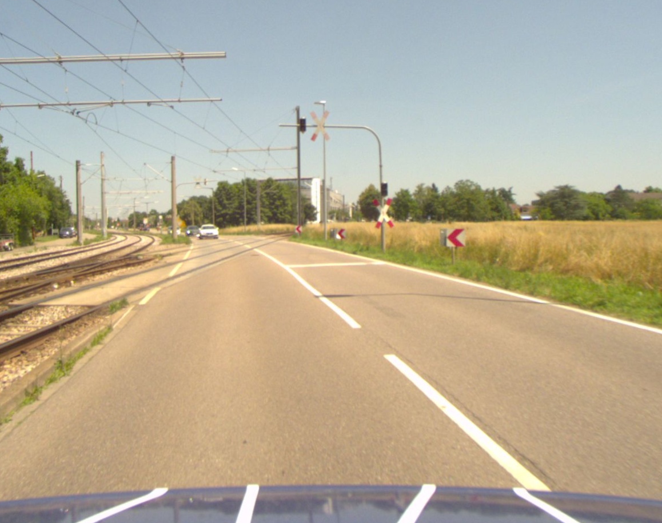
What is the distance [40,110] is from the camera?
54.8ft

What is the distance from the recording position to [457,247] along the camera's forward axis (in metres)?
15.3

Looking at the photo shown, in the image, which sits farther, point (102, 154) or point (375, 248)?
point (102, 154)

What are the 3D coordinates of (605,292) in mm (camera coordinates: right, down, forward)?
(4958, 540, 10642)

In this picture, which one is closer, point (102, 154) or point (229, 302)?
point (229, 302)

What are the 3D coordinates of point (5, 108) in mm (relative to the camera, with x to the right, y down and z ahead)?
(-11619, -5380, 16624)

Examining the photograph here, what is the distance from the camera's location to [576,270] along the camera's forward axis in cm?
1248

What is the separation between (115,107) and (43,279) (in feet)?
20.9

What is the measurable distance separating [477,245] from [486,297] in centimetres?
689

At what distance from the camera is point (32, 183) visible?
5167cm

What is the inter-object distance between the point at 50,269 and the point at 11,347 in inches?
528

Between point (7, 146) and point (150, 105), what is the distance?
29726 millimetres

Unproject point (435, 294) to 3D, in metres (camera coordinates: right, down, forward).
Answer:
(2.00, 0.65, 11.17)

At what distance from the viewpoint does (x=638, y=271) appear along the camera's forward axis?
36.5 ft

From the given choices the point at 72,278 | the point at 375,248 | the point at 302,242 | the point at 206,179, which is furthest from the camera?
the point at 206,179

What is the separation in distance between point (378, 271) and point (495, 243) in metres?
3.31

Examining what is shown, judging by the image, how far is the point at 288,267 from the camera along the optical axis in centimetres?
1748

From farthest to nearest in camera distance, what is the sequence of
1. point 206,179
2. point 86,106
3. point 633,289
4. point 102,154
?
point 102,154 → point 206,179 → point 86,106 → point 633,289

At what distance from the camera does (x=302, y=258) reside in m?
21.9

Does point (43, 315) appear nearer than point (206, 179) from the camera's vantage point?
Yes

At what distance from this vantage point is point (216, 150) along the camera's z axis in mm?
42108

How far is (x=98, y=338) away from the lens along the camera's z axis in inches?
271

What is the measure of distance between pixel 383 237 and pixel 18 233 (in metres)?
33.9
